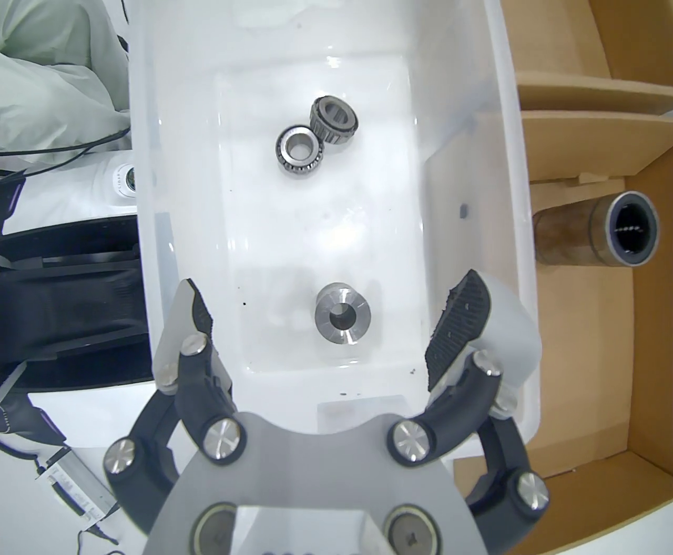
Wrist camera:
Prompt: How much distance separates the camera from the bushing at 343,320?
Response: 19.2cm

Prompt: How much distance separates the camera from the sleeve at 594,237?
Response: 15.2cm

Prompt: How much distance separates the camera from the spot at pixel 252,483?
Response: 5.1cm

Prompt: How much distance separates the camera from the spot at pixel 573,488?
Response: 20.4cm

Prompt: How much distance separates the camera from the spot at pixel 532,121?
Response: 14.5cm

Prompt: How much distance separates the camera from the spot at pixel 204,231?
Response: 21.0cm

